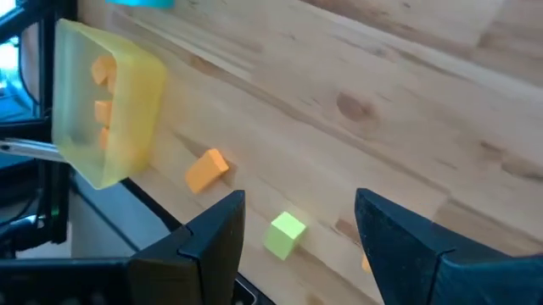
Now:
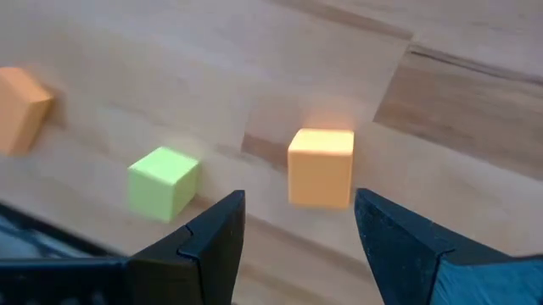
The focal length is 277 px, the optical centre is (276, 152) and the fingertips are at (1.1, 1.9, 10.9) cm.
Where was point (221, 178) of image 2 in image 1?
[318, 240]
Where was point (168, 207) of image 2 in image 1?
[287, 252]
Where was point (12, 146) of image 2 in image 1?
[199, 189]
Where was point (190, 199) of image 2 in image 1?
[295, 248]
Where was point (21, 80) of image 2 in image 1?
[218, 157]
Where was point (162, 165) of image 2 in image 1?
[287, 225]
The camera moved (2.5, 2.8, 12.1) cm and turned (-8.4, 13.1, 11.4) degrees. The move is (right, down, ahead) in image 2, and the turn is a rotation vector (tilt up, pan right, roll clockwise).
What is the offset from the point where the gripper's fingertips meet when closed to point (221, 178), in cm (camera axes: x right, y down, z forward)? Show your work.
Same point in image 1: (318, 240)
Lens distortion: small
Corrected for the turn = (318, 240) rotated by (8.4, -13.1, -11.4) degrees = (266, 193)
Parallax in x = 266 - 221 = 45 px
Pixels from centre = 266 - 276 = -10 px
Depth = (focal length * move right - pixels from centre * move ahead) / parallax = (277 * 2.5 - (-10) * 12.1) / 45 = (692.5 - (-121)) / 45 = 813.5 / 45 = 18.1 cm
Right of the camera = (x - centre x) * depth / focal length = (221 - 276) * 18.1 / 277 = -3.6 cm
Down from the camera = (y - centre y) * depth / focal length = (178 - 152) * 18.1 / 277 = 1.7 cm
Offset = (right, down, depth) - fingertips = (-3.6, 1.7, 18.1) - (1.1, 1.9, 10.9) = (-4.7, -0.2, 7.2) cm
Would closing now pinch that exact spot? no
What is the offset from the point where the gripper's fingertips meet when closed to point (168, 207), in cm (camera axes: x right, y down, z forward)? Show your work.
Same point in image 1: (287, 252)
Lens distortion: small
Corrected for the turn = (287, 252) rotated by (8.4, -13.1, -11.4) degrees = (239, 211)
Parallax in x = 239 - 168 = 71 px
Pixels from centre = 239 - 276 = -37 px
Depth = (focal length * move right - pixels from centre * move ahead) / parallax = (277 * 2.5 - (-37) * 12.1) / 71 = (692.5 - (-447.7)) / 71 = 1140.2 / 71 = 16.1 cm
Right of the camera = (x - centre x) * depth / focal length = (168 - 276) * 16.1 / 277 = -6.3 cm
Down from the camera = (y - centre y) * depth / focal length = (207 - 152) * 16.1 / 277 = 3.2 cm
Offset = (right, down, depth) - fingertips = (-6.3, 3.2, 16.1) - (1.1, 1.9, 10.9) = (-7.4, 1.3, 5.2) cm
Would closing now pinch that exact spot? no
